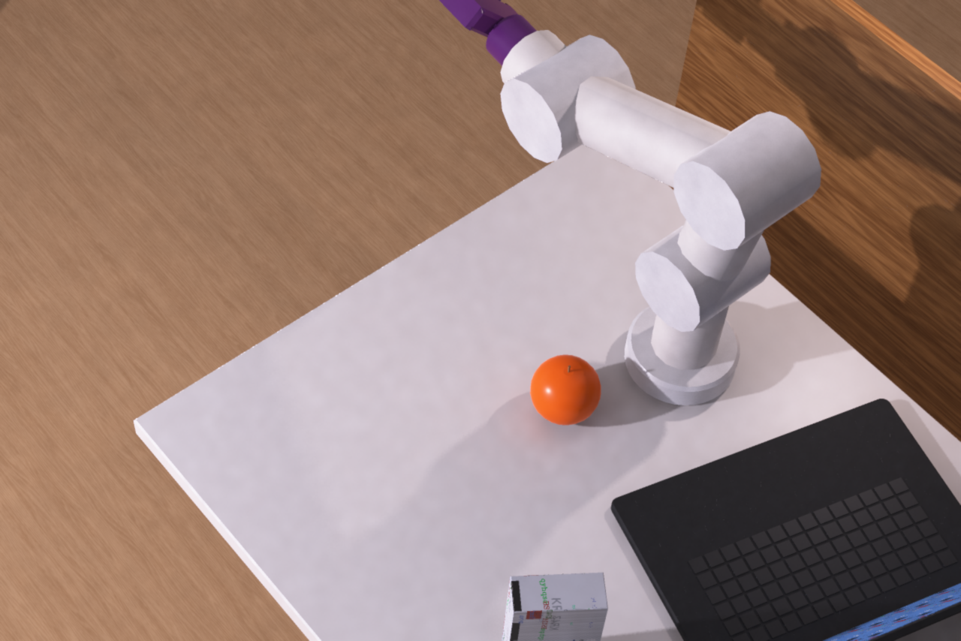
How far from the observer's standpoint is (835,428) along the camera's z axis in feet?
6.219

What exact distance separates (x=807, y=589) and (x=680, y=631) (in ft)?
0.468

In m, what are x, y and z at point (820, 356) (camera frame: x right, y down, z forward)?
(0.390, 0.042, 1.966)

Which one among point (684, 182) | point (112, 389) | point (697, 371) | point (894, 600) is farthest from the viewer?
point (112, 389)

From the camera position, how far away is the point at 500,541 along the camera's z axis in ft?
5.925

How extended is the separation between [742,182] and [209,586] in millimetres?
1439

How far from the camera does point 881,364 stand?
2.204 m

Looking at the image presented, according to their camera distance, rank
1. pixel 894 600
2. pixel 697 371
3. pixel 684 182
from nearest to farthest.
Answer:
1. pixel 684 182
2. pixel 894 600
3. pixel 697 371

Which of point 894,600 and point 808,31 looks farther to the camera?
point 808,31

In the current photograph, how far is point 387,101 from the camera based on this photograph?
3.388 m

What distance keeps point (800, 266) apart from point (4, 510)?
4.541ft

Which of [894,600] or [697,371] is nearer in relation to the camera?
[894,600]

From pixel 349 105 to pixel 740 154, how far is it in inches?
72.50

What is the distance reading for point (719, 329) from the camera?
1.866m

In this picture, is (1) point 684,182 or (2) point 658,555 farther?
(2) point 658,555

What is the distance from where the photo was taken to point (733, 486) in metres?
1.846

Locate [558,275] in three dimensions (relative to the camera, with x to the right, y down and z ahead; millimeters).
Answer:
(92, -53, 2018)

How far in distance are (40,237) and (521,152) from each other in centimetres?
92.0

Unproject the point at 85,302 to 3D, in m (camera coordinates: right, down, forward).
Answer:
(-0.705, -0.032, 3.068)

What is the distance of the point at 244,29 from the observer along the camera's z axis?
348.6 centimetres

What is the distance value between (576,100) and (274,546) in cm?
55.8

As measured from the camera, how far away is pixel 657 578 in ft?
5.826

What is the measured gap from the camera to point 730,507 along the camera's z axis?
1.830 metres
